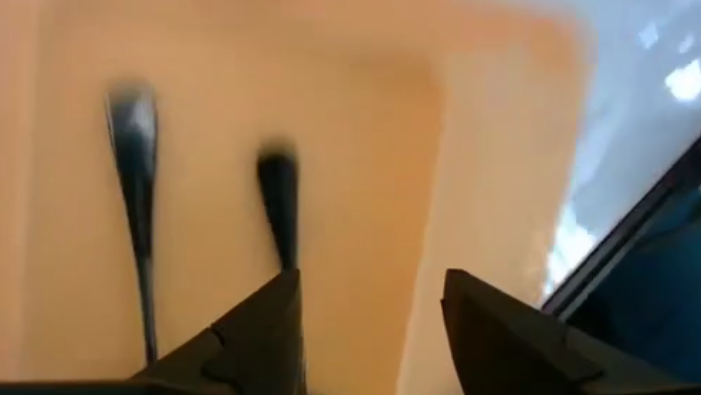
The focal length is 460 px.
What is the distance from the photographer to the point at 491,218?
23.1cm

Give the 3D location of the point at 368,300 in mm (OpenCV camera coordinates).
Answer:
(7, 45, 200)

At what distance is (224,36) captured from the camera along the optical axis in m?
0.16

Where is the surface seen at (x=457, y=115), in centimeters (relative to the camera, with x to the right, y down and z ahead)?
(4.8, -3.7, 21.3)

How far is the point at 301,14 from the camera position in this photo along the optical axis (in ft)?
0.57

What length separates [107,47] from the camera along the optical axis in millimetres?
145

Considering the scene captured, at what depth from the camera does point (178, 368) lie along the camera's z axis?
0.06 m

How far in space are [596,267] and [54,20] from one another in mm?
287

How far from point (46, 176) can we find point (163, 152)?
1.44 inches

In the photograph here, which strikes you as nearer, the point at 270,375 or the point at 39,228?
the point at 270,375

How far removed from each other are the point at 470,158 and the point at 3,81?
184mm

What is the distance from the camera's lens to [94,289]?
150 millimetres

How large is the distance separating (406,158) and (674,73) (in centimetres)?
18.5

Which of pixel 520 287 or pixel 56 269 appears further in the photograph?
pixel 520 287

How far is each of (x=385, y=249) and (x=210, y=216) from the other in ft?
0.25

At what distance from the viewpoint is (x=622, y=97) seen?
0.841 ft

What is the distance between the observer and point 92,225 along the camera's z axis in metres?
0.15

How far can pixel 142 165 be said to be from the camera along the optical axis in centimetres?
15.2

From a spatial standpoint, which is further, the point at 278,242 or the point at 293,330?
the point at 278,242

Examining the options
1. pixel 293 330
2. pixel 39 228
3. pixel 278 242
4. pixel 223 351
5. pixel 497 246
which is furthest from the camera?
pixel 497 246

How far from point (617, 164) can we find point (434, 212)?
0.407ft

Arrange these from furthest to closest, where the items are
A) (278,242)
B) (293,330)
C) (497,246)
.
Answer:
(497,246)
(278,242)
(293,330)

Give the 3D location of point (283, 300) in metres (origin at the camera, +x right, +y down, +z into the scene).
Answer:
(-0.013, 0.019, 0.086)
